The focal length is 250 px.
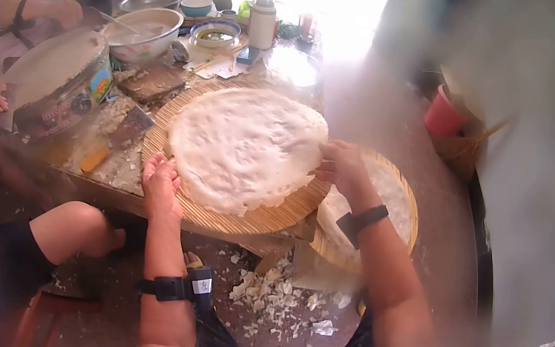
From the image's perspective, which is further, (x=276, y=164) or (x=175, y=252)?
(x=276, y=164)

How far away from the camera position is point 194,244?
2.774 feet

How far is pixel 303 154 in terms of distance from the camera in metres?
0.514

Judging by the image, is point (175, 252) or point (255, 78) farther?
point (255, 78)

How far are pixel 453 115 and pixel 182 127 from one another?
1.628 m

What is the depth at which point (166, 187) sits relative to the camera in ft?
1.141

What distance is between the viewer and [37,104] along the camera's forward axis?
0.344 m

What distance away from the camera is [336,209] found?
69.6cm

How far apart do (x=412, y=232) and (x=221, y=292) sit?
66.3 centimetres

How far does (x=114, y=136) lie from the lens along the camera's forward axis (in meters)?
0.486

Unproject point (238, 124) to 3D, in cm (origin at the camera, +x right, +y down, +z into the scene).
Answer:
(-8.8, -11.2, 57.3)

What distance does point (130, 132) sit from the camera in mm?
492

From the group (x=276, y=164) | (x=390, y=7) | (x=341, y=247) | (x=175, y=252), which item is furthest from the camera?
(x=390, y=7)

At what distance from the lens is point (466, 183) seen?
127.0cm

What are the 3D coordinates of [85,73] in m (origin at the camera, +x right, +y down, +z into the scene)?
(-0.425, -0.228, 0.415)

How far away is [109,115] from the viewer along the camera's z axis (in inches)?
20.30

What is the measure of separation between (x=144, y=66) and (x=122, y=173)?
38.1 centimetres

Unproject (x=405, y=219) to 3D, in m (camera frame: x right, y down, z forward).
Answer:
(0.411, 0.145, 0.721)

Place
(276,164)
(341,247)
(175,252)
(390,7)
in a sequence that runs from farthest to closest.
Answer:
1. (390,7)
2. (341,247)
3. (276,164)
4. (175,252)

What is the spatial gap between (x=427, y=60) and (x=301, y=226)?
1.957 metres

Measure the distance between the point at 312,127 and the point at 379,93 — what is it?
1.419 m

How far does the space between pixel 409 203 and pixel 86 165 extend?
92.6cm
